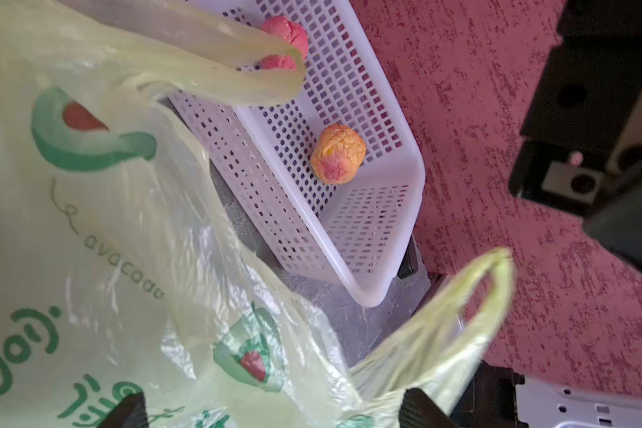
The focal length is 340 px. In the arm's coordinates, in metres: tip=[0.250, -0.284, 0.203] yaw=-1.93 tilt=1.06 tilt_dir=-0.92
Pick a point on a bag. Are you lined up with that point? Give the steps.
Bag: at (27, 273)
Where the gripper would land, going straight down: (182, 393)
Gap right in the picture: about -0.055 m
Gap up in the picture: about 0.037 m
Picture right, in the arm's axes = (cos(yaw), sin(yaw)) = (cos(-1.93), sin(-1.93)) = (-0.352, -0.936)
Picture up, in the arm's axes = (-sin(yaw), cos(yaw)) = (0.936, -0.352)
Move = gap right * picture right + gap up * picture up = -0.055 * (-0.352, -0.936) + 0.037 * (0.936, -0.352) = (0.054, 0.038) m
Goal = tip + move = (0.250, -0.284) + (0.054, 0.038) = (0.304, -0.246) m
Distance to move = sqrt(0.054^2 + 0.038^2) = 0.066 m
Lined up (within 0.02 m)? 0.066 >= 0.02, so no
